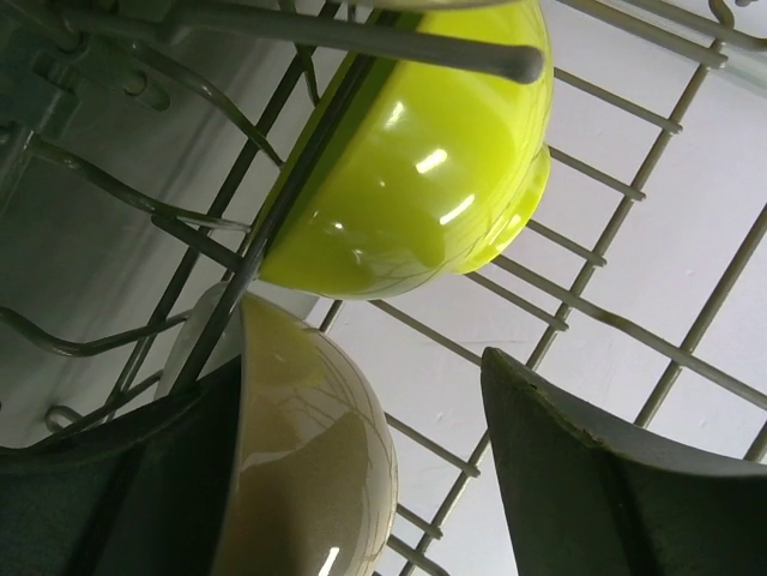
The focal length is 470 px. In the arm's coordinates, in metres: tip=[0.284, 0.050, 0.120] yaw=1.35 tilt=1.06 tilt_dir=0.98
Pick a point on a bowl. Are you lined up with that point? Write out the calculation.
Bowl: at (313, 497)
Where the gripper would land if it went straight down: (115, 201)
Offset right in the image ≈ -0.040 m (measured parallel to the ground, though from here the point appears right of the landing spot)
Offset up in the image ≈ 0.038 m (measured parallel to the ground, though from here the point appears below the landing spot)
Image right, in the arm's axes = (cos(yaw), sin(yaw)) = (cos(1.35), sin(1.35)) = (0.219, 0.976)
Image up, in the arm's axes = (-sin(yaw), cos(yaw)) = (-0.976, 0.219)
Move = offset right * image right + offset up * image up = -0.040 * (0.219, 0.976) + 0.038 * (-0.976, 0.219) = (-0.046, -0.031) m
New position = tip + move = (0.284, 0.050) + (-0.046, -0.031) = (0.238, 0.019) m
Distance to move = sqrt((-0.046)^2 + (-0.031)^2) = 0.055 m
Lined up (within 0.02 m)? 0.055 >= 0.02, so no
